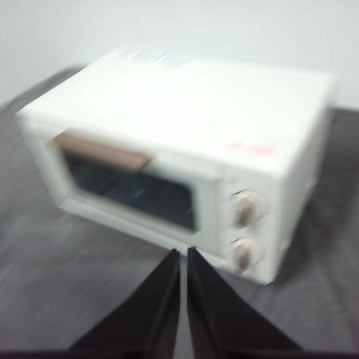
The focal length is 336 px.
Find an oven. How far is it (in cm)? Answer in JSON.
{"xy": [183, 149], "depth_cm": 34.5}
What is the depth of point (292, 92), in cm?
40.1
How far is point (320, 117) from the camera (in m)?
0.389
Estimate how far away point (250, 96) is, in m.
0.406
